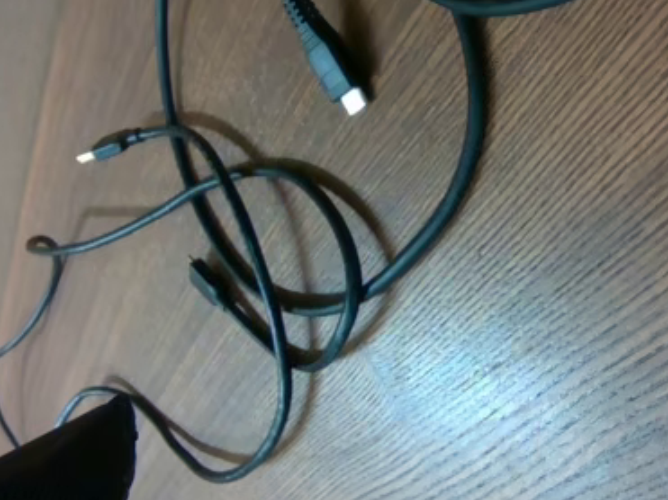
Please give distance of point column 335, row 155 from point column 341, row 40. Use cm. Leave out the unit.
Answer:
4.2
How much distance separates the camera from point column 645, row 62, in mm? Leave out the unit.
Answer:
132
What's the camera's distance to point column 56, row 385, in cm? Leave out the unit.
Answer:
51.9
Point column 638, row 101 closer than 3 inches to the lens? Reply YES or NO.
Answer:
NO
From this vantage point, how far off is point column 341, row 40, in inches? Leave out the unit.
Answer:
7.9
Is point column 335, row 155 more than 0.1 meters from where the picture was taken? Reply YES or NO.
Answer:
YES
